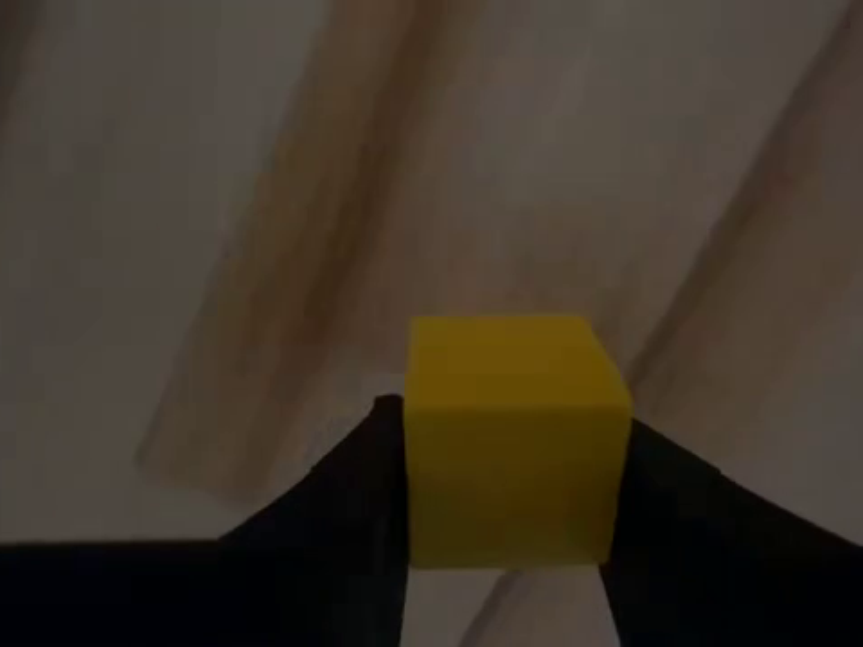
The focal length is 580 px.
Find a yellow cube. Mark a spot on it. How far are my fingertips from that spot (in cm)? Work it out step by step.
Where the fingertips would meet: pixel (505, 430), depth ≈ 11.0 cm
Yellow cube: pixel (516, 401), depth ≈ 7.8 cm
Ahead = object depth − fingertip depth = 7.8 − 11.0 = -3.2 cm
Right of the fingertips ≈ -0.1 cm
Down from the fingertips ≈ -0.9 cm
Distance = √(ahead² + right² + down²) = √((-3.2)² + (-0.1)² + (-0.9)²) = 3.3 cm
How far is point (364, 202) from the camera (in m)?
0.120
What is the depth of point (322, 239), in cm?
12.1
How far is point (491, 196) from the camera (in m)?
0.123
